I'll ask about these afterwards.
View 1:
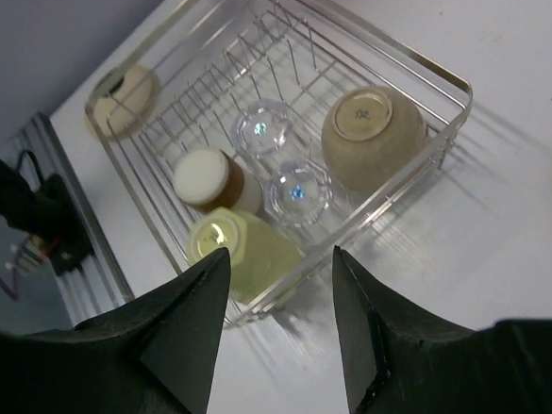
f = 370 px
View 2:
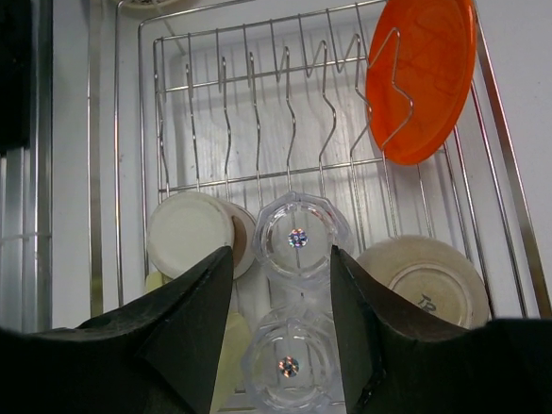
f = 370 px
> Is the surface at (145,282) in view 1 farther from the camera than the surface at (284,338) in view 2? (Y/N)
Y
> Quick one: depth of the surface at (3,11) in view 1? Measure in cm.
~65.3 cm
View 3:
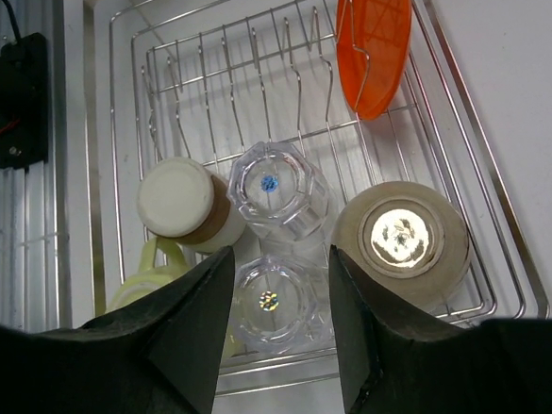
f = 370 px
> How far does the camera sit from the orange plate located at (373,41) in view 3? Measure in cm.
~30.9 cm
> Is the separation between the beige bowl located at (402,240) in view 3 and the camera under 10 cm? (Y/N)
N
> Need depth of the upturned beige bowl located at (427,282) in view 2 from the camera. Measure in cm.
~25.5 cm
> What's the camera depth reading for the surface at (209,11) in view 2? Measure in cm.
~43.5 cm
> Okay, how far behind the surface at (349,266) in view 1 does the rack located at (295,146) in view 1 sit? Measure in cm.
~25.8 cm
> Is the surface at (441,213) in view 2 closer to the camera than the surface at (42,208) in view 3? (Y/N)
Y
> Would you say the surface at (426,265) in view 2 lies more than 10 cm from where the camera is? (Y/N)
Y
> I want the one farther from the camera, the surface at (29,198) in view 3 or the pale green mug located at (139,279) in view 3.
The surface at (29,198) in view 3
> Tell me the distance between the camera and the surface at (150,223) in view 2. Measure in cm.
~27.3 cm
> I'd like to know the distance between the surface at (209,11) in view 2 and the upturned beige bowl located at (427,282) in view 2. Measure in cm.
~38.1 cm
